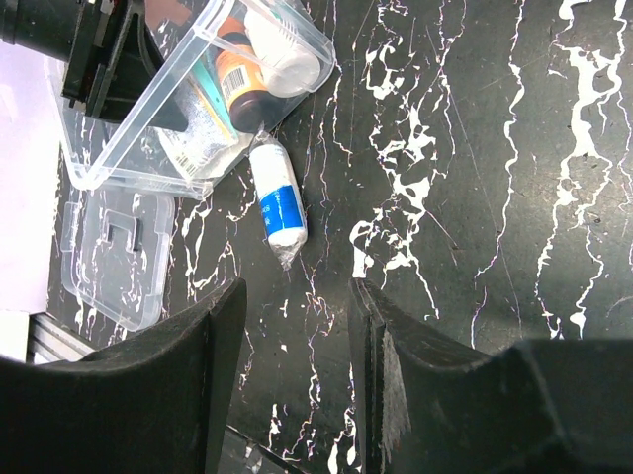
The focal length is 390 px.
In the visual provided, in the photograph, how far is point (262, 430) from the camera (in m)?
0.35

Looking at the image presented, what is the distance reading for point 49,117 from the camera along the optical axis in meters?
0.63

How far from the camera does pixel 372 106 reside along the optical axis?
0.966 ft

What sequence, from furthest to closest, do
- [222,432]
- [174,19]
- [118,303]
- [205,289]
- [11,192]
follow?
[11,192] > [118,303] > [174,19] > [205,289] > [222,432]

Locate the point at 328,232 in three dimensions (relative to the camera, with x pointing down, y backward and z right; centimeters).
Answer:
(-0.7, -31.5, 0.9)

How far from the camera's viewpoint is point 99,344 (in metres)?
0.53

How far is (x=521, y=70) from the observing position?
23.5 centimetres

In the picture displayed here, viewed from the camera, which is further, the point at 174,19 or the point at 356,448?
the point at 174,19

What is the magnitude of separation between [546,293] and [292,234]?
0.18 m

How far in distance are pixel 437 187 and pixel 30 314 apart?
720mm

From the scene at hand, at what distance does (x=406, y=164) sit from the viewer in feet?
0.91

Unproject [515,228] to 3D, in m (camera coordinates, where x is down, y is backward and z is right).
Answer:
(-0.007, -0.235, 0.121)

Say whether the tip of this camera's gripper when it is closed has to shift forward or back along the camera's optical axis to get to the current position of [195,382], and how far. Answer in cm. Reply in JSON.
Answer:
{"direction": "back", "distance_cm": 6.4}

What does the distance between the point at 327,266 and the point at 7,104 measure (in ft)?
1.96

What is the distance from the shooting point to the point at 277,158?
0.32 m

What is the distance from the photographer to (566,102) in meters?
0.22

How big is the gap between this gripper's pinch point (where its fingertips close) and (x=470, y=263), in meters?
0.15

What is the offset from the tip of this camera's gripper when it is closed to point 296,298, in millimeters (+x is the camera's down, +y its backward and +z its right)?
(33, -183, -10)

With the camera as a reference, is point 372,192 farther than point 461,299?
Yes

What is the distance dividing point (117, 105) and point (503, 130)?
29.2cm

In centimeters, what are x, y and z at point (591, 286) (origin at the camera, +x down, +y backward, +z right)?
(2.5, -21.2, 15.1)

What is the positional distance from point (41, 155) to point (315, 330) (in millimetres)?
583

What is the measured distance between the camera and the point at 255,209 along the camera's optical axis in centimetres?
36.3

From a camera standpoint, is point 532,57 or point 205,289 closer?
point 532,57

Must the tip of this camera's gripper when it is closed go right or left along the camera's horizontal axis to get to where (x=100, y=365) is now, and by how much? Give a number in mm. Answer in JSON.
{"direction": "left", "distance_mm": 28}

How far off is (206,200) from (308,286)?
0.512ft

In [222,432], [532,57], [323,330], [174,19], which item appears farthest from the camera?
[174,19]
